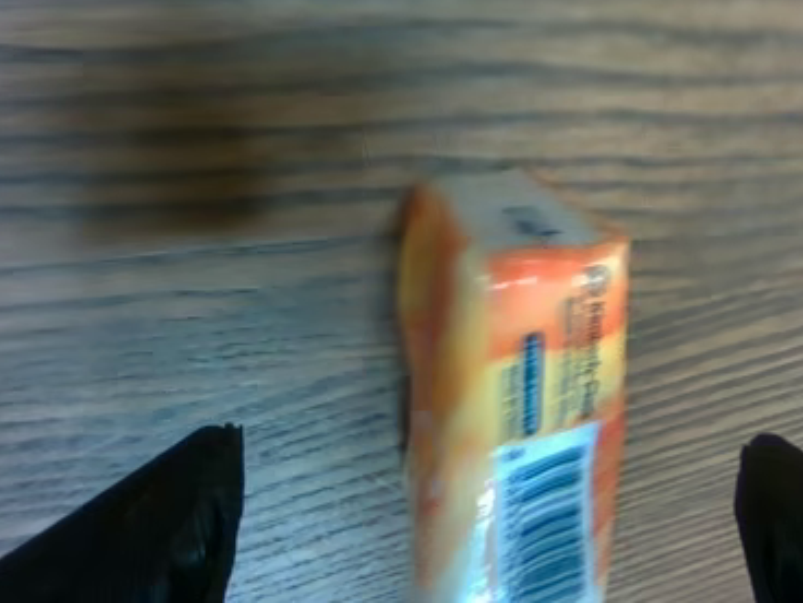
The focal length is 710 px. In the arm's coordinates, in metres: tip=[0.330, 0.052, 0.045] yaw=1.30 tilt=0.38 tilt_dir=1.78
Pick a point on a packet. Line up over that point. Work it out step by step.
Packet: pixel (513, 265)
Going straight down, the gripper lands at: (494, 467)
Offset right in the picture ≈ 0.002 m
Offset up in the picture ≈ 0.029 m
Picture right, in the arm's axes = (cos(yaw), sin(yaw)) = (cos(1.30), sin(1.30)) = (0.267, 0.964)
Picture up, in the arm's axes = (-sin(yaw), cos(yaw)) = (-0.964, 0.267)
Move = offset right * picture right + offset up * picture up = 0.002 * (0.267, 0.964) + 0.029 * (-0.964, 0.267) = (-0.027, 0.010) m
Goal = tip + move = (0.330, 0.052) + (-0.027, 0.010) = (0.303, 0.062) m
Distance to move = sqrt((-0.027)^2 + 0.010^2) = 0.029 m
Lined up to begin with (within 0.02 m)? 0.029 >= 0.02, so no
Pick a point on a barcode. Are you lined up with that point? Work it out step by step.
Barcode: pixel (542, 514)
Going straight down, the gripper lands at: (494, 467)
Offset right in the picture ≈ 0.006 m
Offset up in the picture ≈ -0.007 m
Picture right, in the arm's axes = (cos(yaw), sin(yaw)) = (cos(1.30), sin(1.30)) = (0.267, 0.964)
Picture up, in the arm's axes = (-sin(yaw), cos(yaw)) = (-0.964, 0.267)
Move = offset right * picture right + offset up * picture up = 0.006 * (0.267, 0.964) + (-0.007) * (-0.964, 0.267) = (0.008, 0.004) m
Goal = tip + move = (0.330, 0.052) + (0.008, 0.004) = (0.338, 0.056) m
Distance to move = sqrt(0.008^2 + 0.004^2) = 0.009 m
Lined up (within 0.02 m)? 0.009 < 0.02, so yes
